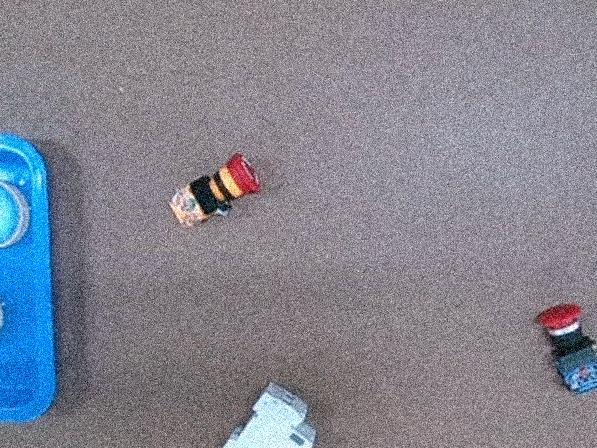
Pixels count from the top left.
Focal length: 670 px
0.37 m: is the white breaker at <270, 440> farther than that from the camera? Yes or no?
Yes
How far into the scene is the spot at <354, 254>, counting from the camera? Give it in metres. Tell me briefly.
Maybe 0.619 m.
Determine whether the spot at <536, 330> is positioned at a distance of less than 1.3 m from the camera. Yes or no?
Yes
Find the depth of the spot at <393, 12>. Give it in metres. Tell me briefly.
The depth is 0.607 m.
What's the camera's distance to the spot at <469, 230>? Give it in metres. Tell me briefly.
I'd estimate 0.606 m.
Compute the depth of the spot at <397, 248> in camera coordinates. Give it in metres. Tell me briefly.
Roughly 0.614 m.
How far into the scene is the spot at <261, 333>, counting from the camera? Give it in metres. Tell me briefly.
I'd estimate 0.633 m.
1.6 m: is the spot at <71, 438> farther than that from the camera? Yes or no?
No
